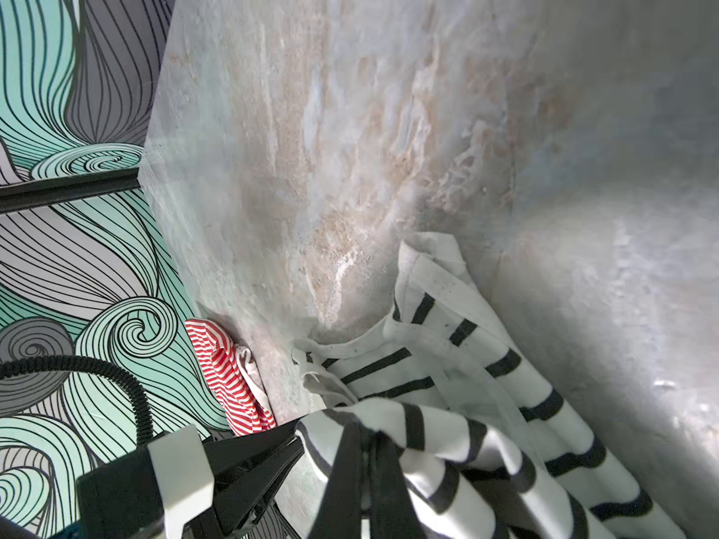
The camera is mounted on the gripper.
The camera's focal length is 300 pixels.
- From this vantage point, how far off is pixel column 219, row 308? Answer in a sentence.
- The depth is 44.8 centimeters.
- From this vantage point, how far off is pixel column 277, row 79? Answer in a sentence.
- The depth is 16.9 centimeters.
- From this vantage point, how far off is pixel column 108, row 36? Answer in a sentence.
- The depth is 27.5 centimeters.
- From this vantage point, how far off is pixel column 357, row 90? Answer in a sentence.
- The depth is 13.2 centimeters.
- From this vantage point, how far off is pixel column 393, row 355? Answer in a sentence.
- The depth is 17.2 centimeters.
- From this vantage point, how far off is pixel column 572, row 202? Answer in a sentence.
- The depth is 9.0 centimeters.
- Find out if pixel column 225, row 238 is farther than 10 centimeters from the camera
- Yes
